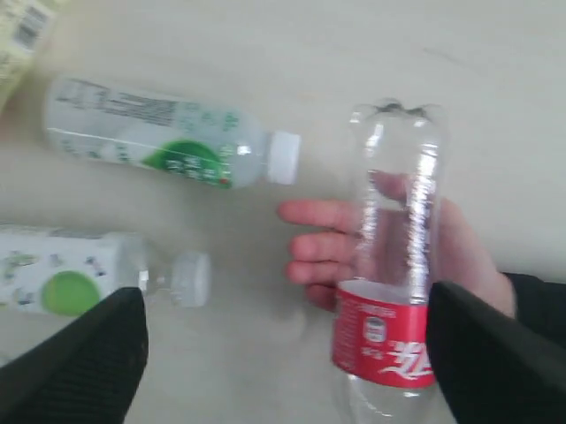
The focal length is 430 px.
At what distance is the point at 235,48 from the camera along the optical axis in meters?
0.363

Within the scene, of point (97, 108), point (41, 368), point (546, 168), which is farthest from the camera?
point (546, 168)

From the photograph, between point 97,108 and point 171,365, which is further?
point 171,365

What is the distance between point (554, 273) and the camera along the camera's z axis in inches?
13.74

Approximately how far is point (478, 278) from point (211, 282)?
0.201 m

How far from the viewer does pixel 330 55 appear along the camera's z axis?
0.363m

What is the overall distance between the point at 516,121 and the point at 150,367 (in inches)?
14.15

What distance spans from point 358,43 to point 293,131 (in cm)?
9.1

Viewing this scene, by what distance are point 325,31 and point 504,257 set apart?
234mm

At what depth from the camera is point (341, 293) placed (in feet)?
0.777

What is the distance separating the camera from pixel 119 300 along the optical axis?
10.6cm

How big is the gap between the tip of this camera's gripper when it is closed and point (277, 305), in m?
0.243

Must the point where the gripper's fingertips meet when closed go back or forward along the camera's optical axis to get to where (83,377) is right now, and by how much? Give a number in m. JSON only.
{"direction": "back", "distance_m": 0.034}

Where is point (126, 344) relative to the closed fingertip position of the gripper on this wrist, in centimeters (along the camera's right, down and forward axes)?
(-3.9, 0.2, -1.4)

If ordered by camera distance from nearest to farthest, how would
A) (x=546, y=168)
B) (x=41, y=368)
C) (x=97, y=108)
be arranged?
(x=41, y=368)
(x=97, y=108)
(x=546, y=168)

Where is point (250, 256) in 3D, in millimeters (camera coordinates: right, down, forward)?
(-25, 50, 359)

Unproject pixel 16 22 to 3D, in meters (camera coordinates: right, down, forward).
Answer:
(-0.189, -0.124, 0.313)

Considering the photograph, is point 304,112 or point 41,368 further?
point 304,112

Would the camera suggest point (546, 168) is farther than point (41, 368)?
Yes

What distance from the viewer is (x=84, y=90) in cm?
29.9

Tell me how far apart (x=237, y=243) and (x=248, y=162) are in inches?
3.41

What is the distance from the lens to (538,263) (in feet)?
1.148

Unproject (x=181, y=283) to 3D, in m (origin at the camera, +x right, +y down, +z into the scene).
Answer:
(-0.070, 0.061, 0.307)

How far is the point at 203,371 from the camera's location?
1.172 feet

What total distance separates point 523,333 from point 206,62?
327 millimetres

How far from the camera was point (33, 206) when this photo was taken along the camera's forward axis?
0.365 meters

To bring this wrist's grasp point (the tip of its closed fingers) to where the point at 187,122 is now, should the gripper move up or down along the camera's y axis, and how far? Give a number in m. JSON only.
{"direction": "up", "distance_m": 0.084}
